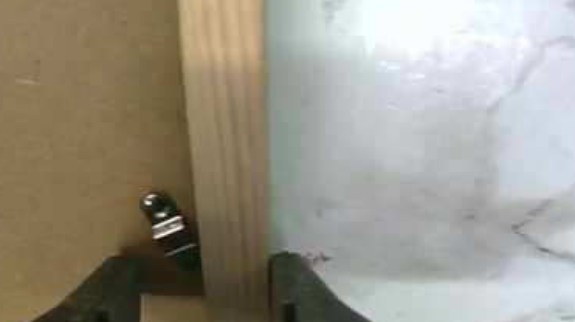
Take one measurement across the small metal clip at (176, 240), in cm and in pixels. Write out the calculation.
Real size ≈ 2.3 cm
Endpoints: (147, 192), (194, 269)
Size in the image = √((194 - 147)² + (269 - 192)²) = 90 px
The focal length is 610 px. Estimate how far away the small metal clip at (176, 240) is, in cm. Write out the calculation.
Depth = focal length × real size / size in the image = 610 × 2.3 / 90 = 15.6 cm
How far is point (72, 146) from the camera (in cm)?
14.1
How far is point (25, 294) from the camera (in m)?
0.161
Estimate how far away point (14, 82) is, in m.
0.135
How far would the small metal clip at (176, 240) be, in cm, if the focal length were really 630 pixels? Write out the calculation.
Depth = focal length × real size / size in the image = 630 × 2.3 / 90 = 16.1 cm
